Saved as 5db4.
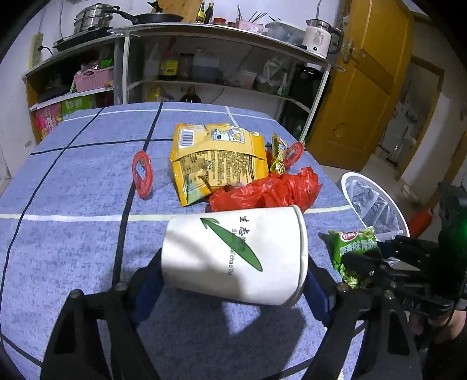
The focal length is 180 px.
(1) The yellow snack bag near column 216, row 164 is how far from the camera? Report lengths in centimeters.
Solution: Approximately 17.1 cm.
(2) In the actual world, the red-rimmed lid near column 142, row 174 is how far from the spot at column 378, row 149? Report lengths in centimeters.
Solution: roughly 327.1 cm
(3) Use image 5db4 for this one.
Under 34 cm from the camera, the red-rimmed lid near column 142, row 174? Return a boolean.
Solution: true
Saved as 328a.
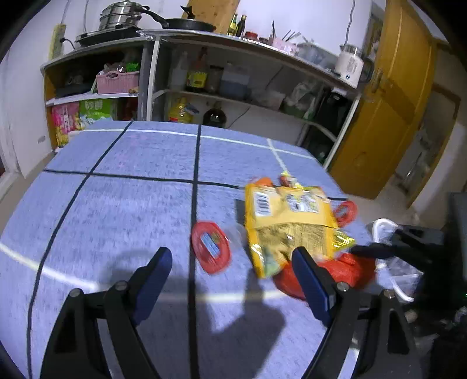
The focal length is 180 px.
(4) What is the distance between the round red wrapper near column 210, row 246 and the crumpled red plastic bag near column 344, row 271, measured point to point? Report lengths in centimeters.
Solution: Somewhere around 12.9 cm.
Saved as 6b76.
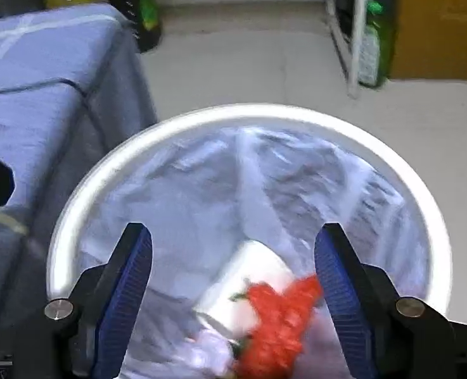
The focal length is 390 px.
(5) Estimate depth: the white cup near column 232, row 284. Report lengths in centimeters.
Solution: 33.7 cm, roughly.
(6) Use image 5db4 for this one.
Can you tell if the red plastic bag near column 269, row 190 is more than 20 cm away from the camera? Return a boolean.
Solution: false
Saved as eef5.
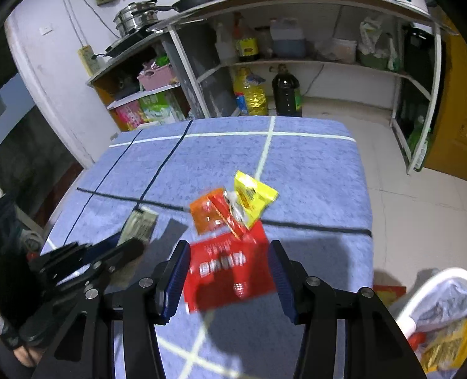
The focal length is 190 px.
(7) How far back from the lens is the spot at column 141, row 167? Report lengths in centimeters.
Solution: It's about 32.5 cm away.
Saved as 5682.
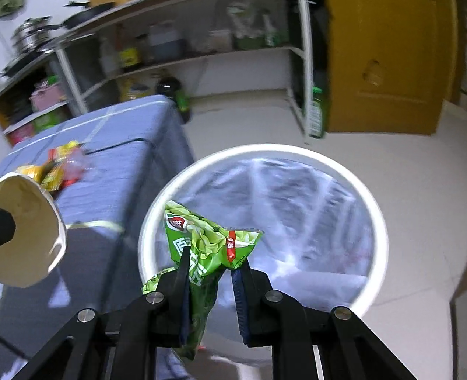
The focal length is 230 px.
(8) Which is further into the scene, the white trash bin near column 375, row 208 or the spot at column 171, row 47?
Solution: Farther: the spot at column 171, row 47
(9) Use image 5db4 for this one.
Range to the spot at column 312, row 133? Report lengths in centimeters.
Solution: Around 105.4 cm.
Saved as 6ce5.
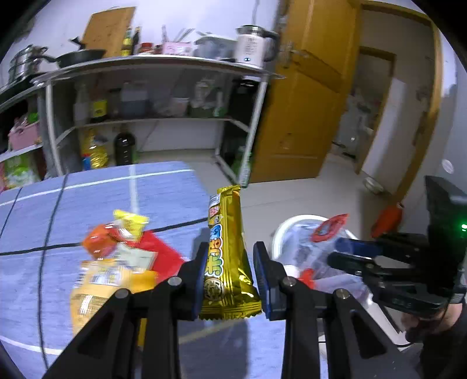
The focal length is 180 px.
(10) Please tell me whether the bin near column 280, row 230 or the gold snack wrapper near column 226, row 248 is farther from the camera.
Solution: Looks like the bin.
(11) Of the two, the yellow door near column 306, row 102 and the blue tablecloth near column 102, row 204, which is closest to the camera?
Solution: The blue tablecloth is nearer.
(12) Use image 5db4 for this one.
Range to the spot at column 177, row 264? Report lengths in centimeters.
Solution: The depth is 9.3 cm.
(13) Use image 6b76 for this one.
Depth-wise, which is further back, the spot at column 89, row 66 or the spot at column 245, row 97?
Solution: The spot at column 245, row 97 is deeper.
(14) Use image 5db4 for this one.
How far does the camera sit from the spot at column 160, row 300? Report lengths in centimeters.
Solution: 10.9 cm.
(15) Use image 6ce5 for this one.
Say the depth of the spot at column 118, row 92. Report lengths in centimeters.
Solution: About 70.9 cm from the camera.
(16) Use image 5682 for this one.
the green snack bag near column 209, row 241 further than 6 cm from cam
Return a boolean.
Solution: true
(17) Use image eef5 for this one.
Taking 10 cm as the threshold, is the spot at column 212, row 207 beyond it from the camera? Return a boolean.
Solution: true
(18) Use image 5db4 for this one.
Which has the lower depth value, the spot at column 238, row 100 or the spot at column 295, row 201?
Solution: The spot at column 295, row 201 is closer to the camera.
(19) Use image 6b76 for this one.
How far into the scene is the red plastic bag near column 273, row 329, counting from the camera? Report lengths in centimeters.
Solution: About 31.6 cm from the camera.
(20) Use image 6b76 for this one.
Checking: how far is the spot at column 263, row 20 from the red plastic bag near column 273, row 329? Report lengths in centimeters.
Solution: Somewhere around 119.1 cm.
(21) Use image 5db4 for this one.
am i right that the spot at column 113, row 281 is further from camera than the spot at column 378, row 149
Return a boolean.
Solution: false
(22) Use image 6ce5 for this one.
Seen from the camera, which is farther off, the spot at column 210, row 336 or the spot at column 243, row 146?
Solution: The spot at column 243, row 146 sits farther back.
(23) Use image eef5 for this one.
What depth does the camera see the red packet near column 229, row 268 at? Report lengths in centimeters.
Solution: Depth: 16.9 cm.
